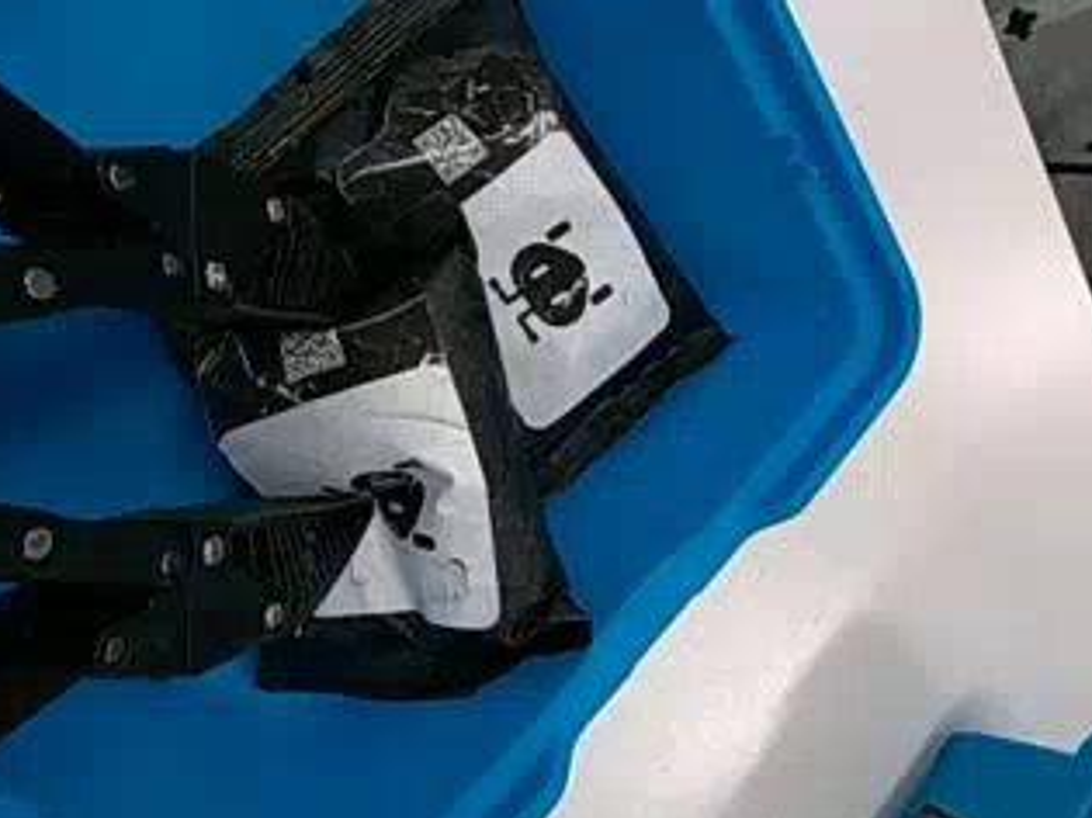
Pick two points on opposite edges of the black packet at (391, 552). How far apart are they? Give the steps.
Real size ≈ 9.5 cm
Edge pixels: (320, 331), (437, 694)
Apparent size = √((437 - 320)² + (694 - 331)²) = 381 px
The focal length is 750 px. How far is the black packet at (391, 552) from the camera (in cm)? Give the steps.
Distance from the camera = focal length × real size / apparent size = 750 × 9.5 / 381 = 18.7 cm
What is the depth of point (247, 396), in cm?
18.0
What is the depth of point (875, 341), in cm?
21.9
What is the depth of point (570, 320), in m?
0.21
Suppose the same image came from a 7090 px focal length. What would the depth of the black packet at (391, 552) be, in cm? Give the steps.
Distance from the camera = focal length × real size / apparent size = 7090 × 9.5 / 381 = 176.8 cm
